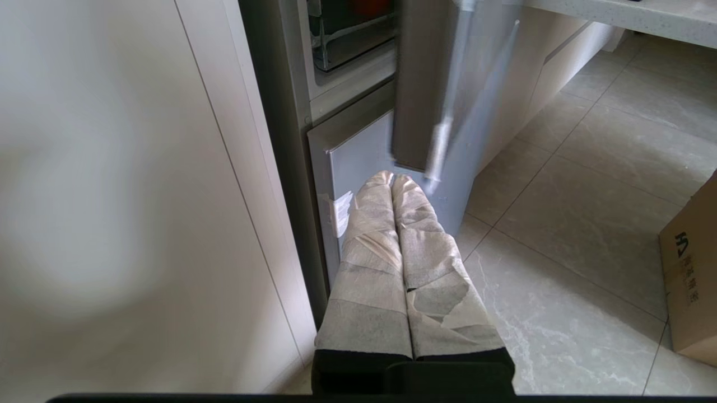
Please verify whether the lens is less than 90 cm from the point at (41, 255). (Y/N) Y
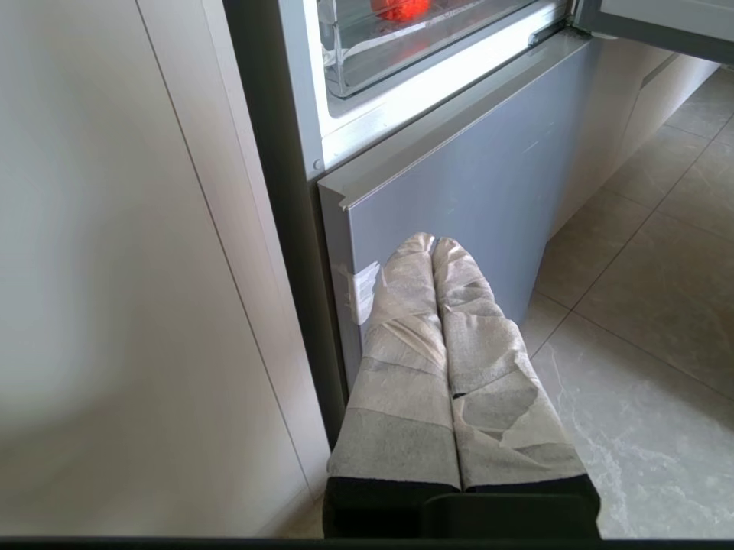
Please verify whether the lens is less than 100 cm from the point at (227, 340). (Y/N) Y
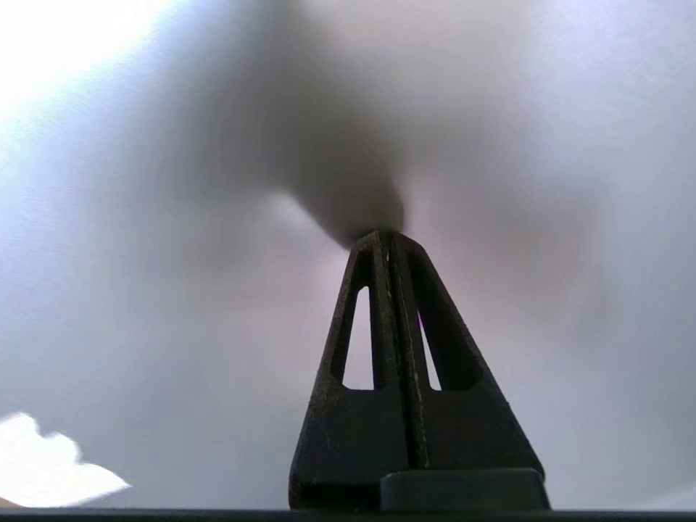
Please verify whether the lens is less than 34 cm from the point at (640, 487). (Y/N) N
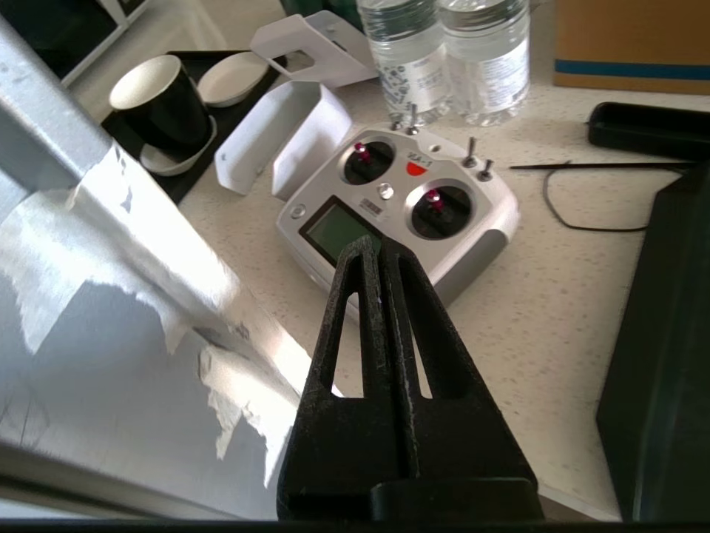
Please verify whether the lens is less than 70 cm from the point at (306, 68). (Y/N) Y
